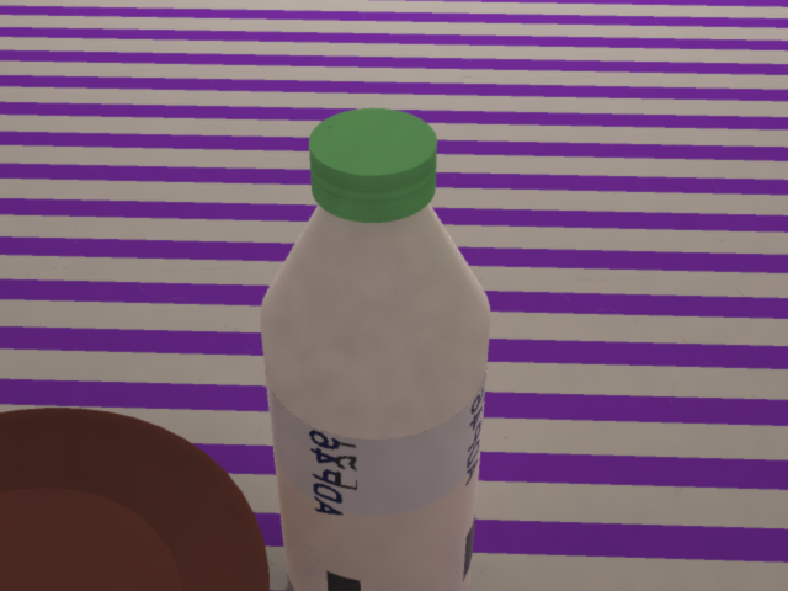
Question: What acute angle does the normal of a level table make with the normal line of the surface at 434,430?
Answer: 89 degrees

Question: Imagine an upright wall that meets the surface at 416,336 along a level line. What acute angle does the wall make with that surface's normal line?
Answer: 63 degrees

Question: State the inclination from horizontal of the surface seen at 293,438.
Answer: 90 degrees

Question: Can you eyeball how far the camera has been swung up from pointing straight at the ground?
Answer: 50 degrees

